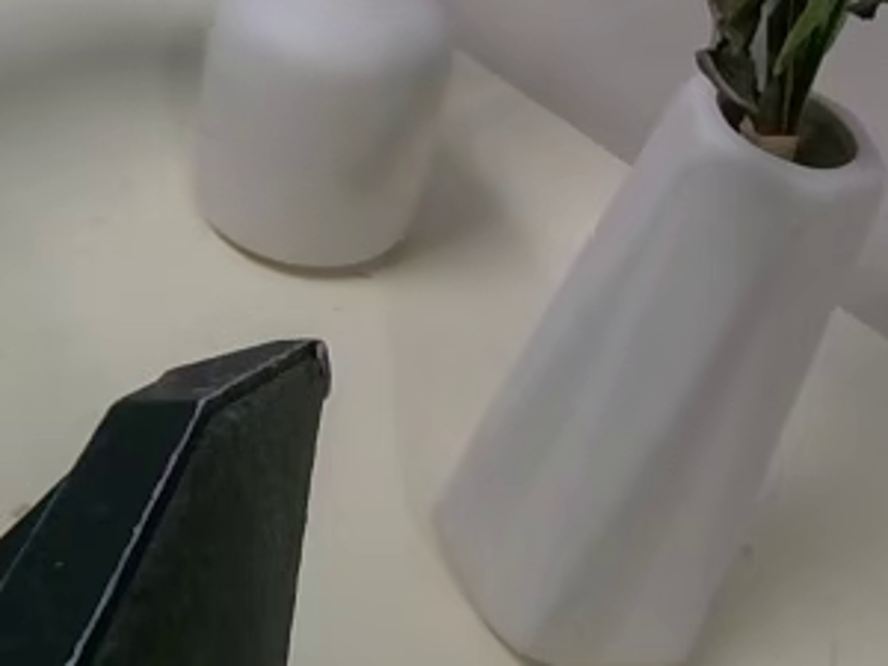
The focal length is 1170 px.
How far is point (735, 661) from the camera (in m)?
0.317
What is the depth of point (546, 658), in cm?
29.5
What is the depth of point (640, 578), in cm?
28.2
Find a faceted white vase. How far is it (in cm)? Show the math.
Pixel: (596, 513)
Edges: (543, 318), (779, 428)
Apparent span = sqrt((779 - 543)**2 + (428 - 318)**2) = 260 px
Actual span ~ 6.0 cm
Depth = focal length * actual span / apparent span = 1170 * 6.0 / 260 = 27.0 cm
